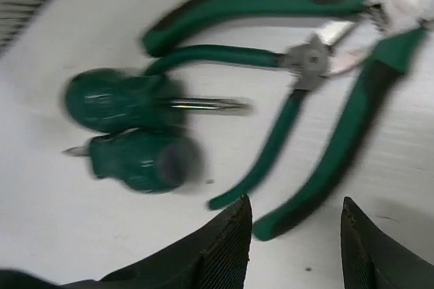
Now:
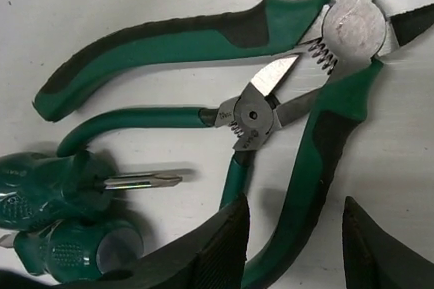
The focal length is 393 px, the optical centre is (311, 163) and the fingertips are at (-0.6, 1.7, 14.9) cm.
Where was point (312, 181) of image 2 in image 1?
[354, 121]
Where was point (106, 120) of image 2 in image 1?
[189, 52]
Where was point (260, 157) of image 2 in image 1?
[313, 96]
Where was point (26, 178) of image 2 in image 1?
[115, 86]
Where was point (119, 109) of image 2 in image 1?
[203, 44]
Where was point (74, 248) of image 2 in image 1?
[139, 153]
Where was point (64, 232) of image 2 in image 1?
[134, 138]
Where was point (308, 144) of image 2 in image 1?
[355, 87]
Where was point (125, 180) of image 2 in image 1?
[193, 101]
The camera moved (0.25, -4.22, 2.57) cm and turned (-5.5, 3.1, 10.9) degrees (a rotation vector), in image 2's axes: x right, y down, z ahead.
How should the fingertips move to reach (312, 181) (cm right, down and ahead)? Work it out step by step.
Match in image 1: (354, 121)
Lens distortion: small
Corrected for the turn = (354, 121) rotated by (5.5, -3.1, -10.9) degrees = (321, 77)
Parallax in y = 77 − 181 = -104 px
Pixels from centre = 77 − 163 = -86 px
Depth = (focal length × move down − pixels from centre × move ahead) ÷ parallax = (393 × (-4.22) − (-86) × 2.57) ÷ (-104) = (-1658.46 − (-221.02)) ÷ (-104) = -1437.44 ÷ (-104) = 13.8 cm
Right of the camera = (x − centre x) × depth ÷ focal length = (312 − 311) × 13.8 ÷ 393 = 0.0 cm
Down from the camera = (y − centre y) × depth ÷ focal length = (181 − 163) × 13.8 ÷ 393 = 0.6 cm
From the fingertips = (right, down, depth) − fingertips = (0.0, 0.6, 13.8) − (-0.6, 1.7, 14.9) = (0.6, -1.1, -1.1) cm
If I closed now, would that point be between the fingertips? maybe
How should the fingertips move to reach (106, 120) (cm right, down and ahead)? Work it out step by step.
Match in image 1: (189, 52)
Lens distortion: small
Corrected for the turn = (189, 52) rotated by (5.5, -3.1, -10.9) degrees = (138, 36)
Parallax in y = 36 − 120 = -84 px
Pixels from centre = 36 − 163 = -127 px
Depth = (focal length × move down − pixels from centre × move ahead) ÷ parallax = (393 × (-4.22) − (-127) × 2.57) ÷ (-84) = (-1658.46 − (-326.39)) ÷ (-84) = -1332.07 ÷ (-84) = 15.9 cm
Right of the camera = (x − centre x) × depth ÷ focal length = (106 − 311) × 15.9 ÷ 393 = -8.3 cm
Down from the camera = (y − centre y) × depth ÷ focal length = (120 − 163) × 15.9 ÷ 393 = -1.7 cm
From the fingertips = (right, down, depth) − fingertips = (-8.3, -1.7, 15.9) − (-0.6, 1.7, 14.9) = (-7.7, -3.4, 1.0) cm
If I closed now, would that point be between the fingertips? no
